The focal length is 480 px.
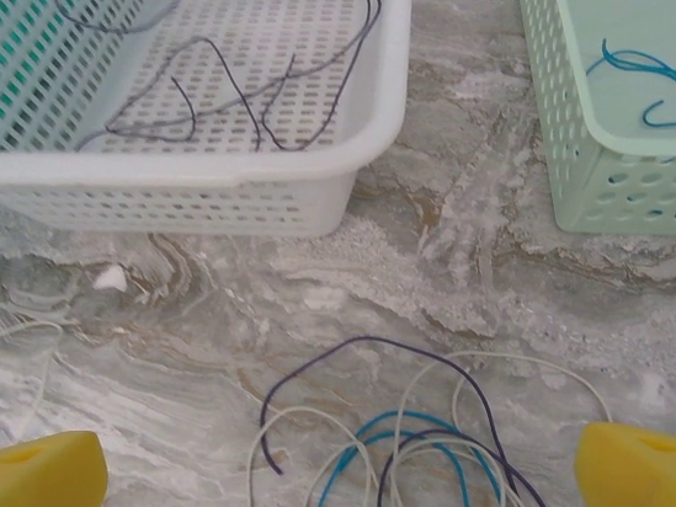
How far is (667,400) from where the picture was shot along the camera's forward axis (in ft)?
0.74

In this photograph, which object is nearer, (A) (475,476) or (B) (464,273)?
(A) (475,476)

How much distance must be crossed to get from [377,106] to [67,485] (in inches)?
6.67

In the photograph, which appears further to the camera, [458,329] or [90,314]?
[90,314]

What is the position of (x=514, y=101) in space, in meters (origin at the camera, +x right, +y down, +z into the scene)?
(0.125, -0.108, 0.345)

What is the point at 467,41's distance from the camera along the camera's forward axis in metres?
0.39

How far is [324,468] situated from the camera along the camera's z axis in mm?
223

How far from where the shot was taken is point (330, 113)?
0.34 m

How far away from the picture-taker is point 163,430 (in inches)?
9.45

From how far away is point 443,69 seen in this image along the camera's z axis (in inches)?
14.55

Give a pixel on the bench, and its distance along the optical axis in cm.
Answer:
(431, 268), 27.7 cm

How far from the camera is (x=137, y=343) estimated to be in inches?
10.54

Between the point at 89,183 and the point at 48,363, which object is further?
the point at 48,363

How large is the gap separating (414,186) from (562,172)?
0.09m

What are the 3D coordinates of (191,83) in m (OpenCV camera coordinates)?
(-0.115, -0.133, 0.378)

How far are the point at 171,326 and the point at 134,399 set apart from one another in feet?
0.14

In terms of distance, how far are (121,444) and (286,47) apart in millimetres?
313

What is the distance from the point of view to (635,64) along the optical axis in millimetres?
346
